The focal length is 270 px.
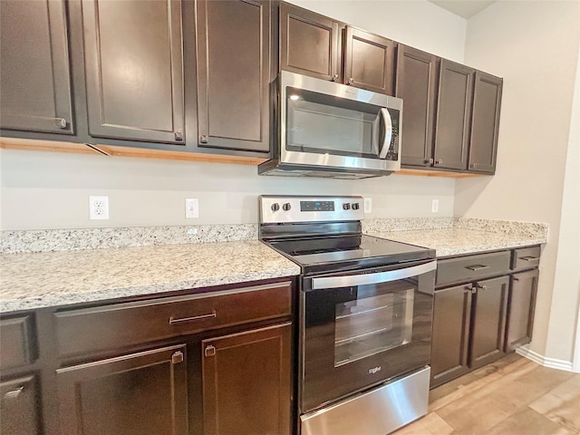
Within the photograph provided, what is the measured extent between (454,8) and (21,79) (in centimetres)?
296

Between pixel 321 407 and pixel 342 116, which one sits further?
pixel 342 116

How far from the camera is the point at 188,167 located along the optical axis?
5.10 feet

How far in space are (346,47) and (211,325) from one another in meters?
1.59

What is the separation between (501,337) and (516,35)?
2.28 m

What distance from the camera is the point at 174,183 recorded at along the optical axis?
153 cm

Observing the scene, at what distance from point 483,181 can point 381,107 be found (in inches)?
56.4

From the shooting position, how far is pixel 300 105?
1365 mm

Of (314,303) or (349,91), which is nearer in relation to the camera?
(314,303)

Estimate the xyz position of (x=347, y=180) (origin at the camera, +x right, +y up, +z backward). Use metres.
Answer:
(0.43, 0.27, -2.01)

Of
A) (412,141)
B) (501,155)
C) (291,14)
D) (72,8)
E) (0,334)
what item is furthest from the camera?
(501,155)

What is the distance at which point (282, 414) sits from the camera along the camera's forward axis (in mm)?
1182

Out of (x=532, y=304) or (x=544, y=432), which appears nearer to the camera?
(x=544, y=432)

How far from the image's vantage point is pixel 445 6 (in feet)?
7.38

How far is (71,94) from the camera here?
1.05 metres

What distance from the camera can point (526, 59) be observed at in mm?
2043

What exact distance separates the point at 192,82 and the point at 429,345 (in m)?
1.84

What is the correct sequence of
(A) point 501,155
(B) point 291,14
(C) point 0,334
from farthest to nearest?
1. (A) point 501,155
2. (B) point 291,14
3. (C) point 0,334

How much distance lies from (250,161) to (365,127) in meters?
0.69

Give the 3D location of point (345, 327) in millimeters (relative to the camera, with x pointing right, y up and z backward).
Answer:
(263, -519, -1272)

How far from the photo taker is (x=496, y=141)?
2217 mm

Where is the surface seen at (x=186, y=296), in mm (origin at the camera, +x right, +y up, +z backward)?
(-372, -284, -968)

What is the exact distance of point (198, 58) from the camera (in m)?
1.23
